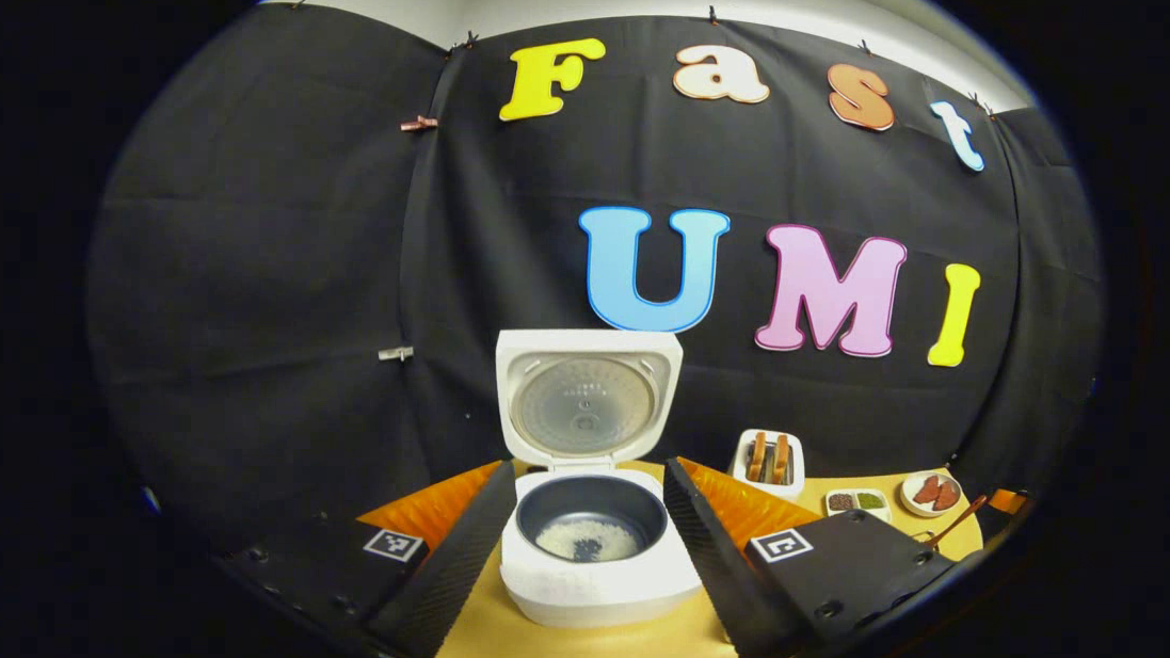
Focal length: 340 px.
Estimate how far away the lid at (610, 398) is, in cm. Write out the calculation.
Real span: about 23.9 cm
Edges: (499, 398), (671, 398)
Span in pixels = 671 - 499 = 172 px
Depth = focal length * real span / span in pixels = 340 * 23.9 / 172 = 47.2 cm
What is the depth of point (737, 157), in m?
0.633
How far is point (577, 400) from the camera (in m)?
0.453
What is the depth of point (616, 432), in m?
0.475
